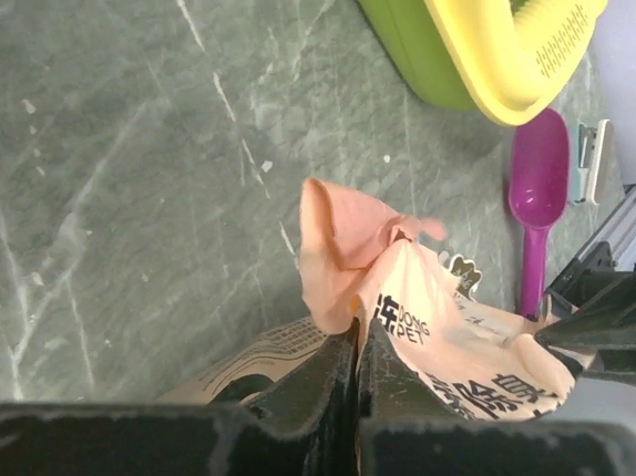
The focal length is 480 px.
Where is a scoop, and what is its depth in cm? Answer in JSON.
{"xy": [539, 179], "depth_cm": 49.6}
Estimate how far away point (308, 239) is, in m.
0.139
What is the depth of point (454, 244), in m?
0.451
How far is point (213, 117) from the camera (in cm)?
29.1
